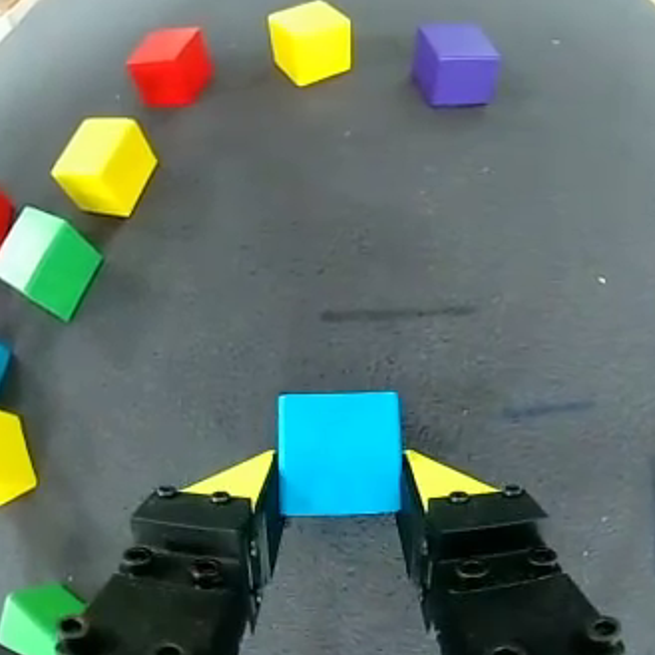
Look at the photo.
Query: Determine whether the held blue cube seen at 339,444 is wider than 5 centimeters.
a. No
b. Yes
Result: a
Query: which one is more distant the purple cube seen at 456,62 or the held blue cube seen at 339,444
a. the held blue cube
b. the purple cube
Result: b
